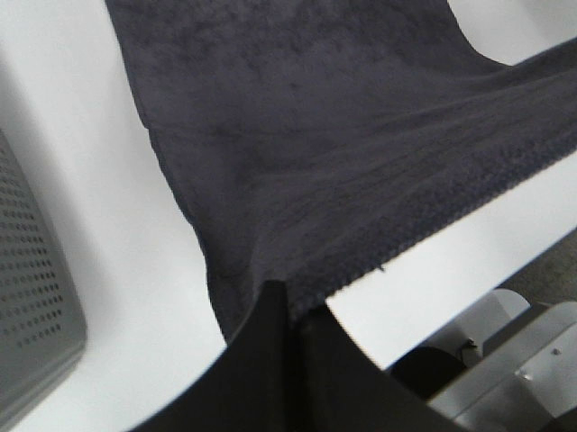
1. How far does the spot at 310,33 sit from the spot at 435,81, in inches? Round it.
5
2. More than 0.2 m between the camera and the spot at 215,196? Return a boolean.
true
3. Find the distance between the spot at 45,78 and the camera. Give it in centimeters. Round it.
42
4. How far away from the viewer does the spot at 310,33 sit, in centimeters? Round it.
43
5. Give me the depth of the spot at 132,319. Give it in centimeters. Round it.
40
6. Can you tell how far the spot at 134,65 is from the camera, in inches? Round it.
17
